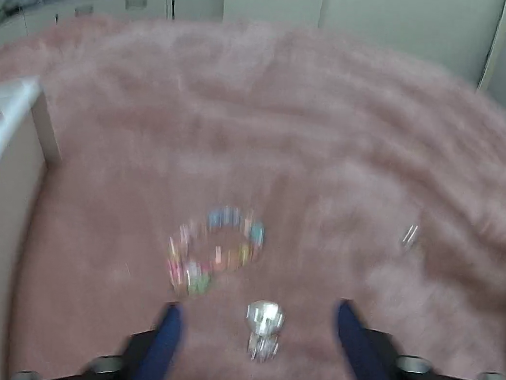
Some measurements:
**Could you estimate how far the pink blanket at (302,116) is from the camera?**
332 millimeters

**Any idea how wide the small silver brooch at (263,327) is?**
20 millimeters

